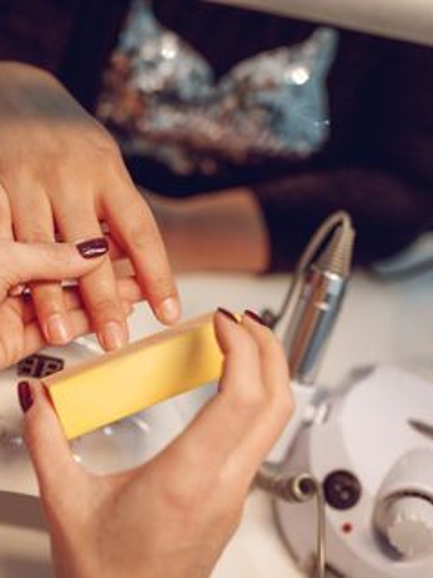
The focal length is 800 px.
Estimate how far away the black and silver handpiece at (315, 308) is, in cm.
48.0
